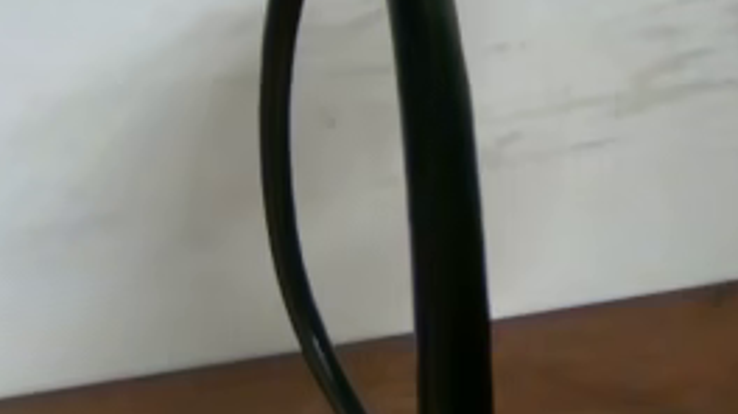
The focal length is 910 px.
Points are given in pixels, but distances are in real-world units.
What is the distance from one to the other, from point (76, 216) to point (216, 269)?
0.208 feet

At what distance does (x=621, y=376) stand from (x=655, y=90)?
147 millimetres

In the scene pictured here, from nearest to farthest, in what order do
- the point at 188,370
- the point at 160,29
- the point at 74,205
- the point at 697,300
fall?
the point at 160,29
the point at 74,205
the point at 697,300
the point at 188,370

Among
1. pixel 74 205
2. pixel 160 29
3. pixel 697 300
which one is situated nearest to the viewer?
pixel 160 29

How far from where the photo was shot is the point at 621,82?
0.306 metres

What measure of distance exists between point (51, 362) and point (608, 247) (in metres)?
0.292

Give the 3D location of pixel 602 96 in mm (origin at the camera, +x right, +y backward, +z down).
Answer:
(82, -311, -39)

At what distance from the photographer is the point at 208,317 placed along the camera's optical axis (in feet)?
1.461

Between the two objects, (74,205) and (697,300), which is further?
(697,300)

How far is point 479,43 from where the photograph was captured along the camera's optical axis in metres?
0.295

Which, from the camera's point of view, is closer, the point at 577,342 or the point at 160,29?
the point at 160,29

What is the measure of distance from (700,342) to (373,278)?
0.150m

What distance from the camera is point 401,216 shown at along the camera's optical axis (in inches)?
14.69

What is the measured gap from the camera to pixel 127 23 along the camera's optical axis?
298 mm

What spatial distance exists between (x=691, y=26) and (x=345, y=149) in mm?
132

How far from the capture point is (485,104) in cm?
31.9

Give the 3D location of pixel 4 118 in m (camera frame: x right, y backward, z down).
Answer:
(-0.127, -0.337, -0.031)

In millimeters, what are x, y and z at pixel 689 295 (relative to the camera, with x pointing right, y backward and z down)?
(149, -407, 41)

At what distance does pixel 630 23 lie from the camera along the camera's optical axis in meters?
0.285

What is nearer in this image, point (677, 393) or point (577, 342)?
point (677, 393)

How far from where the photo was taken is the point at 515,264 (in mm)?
400

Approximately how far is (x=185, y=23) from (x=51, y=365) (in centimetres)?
26.3

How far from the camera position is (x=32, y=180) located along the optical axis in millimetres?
365
